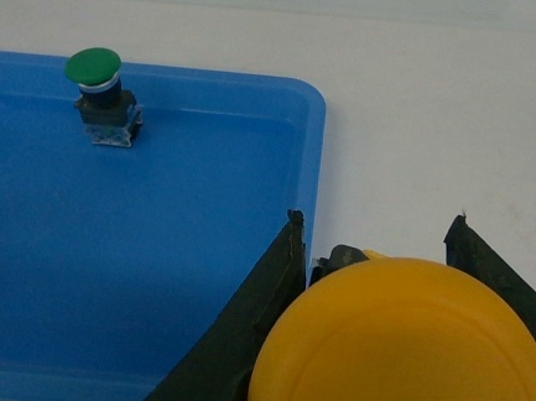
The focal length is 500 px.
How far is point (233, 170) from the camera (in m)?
0.383
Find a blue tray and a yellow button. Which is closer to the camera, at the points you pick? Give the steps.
Blue tray: at (97, 256), depth ≈ 32.6 cm
Yellow button: at (391, 333), depth ≈ 6.3 cm
Depths: 6.3 < 32.6
Answer: yellow button
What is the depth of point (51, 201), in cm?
35.5
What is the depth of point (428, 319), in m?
0.064
